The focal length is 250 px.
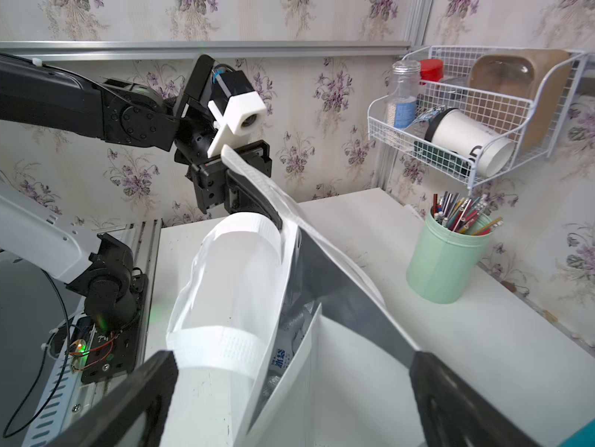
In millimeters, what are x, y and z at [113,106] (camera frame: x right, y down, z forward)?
(-203, -120, 267)

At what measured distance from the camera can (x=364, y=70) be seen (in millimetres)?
704

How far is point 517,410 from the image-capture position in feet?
1.197

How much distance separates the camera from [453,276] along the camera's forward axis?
46.6 cm

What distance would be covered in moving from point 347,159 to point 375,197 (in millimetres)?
149

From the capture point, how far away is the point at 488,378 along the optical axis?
39.7 centimetres

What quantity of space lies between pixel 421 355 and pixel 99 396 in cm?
46.4

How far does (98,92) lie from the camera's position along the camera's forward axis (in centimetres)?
25.7

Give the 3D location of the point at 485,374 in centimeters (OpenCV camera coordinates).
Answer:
(29.2, 22.0, 40.2)

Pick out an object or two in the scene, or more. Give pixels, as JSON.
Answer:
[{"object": "ice pack", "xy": [279, 355]}]

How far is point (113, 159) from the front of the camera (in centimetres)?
59.5

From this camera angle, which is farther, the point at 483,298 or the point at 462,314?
the point at 483,298

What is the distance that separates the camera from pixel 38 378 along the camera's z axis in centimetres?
36.9

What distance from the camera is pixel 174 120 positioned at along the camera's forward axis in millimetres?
296

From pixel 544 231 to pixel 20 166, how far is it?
44.12 inches

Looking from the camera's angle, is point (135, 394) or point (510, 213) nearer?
point (135, 394)

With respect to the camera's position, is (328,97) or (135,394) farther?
(328,97)

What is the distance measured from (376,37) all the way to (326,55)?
0.162m
